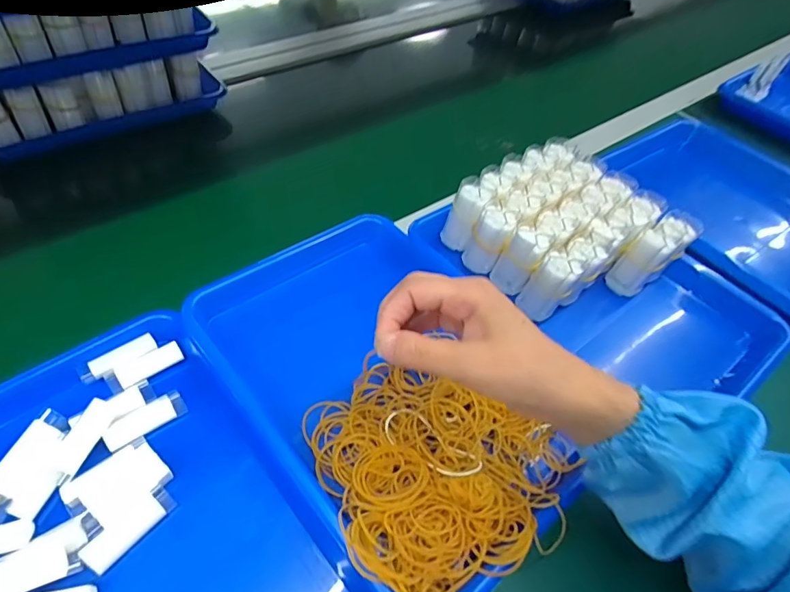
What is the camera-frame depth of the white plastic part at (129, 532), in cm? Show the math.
Edge pixels: (83, 564), (163, 489)
Physical span across the line of sight: about 7.8 cm
Apparent span = sqrt((163 - 83)^2 + (564 - 489)^2) = 110 px
Focal length: about 450 px
Depth = focal length * physical span / apparent span = 450 * 7.8 / 110 = 31.9 cm
